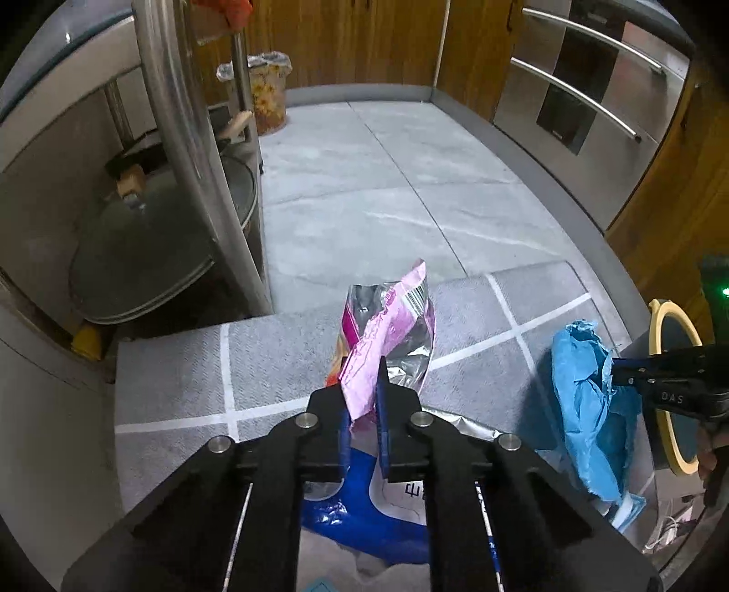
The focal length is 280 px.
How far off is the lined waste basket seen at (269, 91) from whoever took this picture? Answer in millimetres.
725 millimeters.
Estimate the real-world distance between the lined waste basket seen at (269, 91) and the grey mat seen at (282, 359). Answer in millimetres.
952 millimeters.
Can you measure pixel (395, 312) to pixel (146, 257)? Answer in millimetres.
299 millimeters.
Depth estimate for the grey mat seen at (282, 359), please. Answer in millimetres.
203 millimeters.
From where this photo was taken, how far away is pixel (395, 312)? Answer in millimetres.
134 millimeters.
